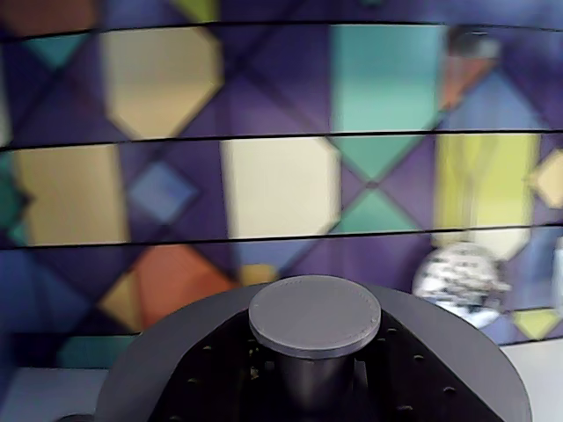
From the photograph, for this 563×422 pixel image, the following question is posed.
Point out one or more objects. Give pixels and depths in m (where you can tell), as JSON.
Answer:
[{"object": "lid", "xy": [315, 313]}, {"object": "coloured tile backsplash", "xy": [263, 175], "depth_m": 0.307}]

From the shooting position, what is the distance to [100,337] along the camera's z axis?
333 mm

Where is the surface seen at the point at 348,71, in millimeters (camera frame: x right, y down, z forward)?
(24, -70, 293)

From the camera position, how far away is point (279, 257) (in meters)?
0.324

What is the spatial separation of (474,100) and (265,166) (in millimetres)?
118

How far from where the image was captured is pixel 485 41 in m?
0.295

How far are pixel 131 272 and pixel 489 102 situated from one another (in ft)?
0.715

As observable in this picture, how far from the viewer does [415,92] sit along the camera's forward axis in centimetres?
30.0

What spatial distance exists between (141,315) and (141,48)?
15.0cm

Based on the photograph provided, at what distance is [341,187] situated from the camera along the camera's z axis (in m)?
0.314

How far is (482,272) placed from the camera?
0.328 m

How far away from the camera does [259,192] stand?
0.310m

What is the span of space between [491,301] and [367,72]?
0.493 ft

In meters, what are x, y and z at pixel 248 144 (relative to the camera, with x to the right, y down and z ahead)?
(-0.028, -0.033, 0.301)

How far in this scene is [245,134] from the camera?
0.298 m
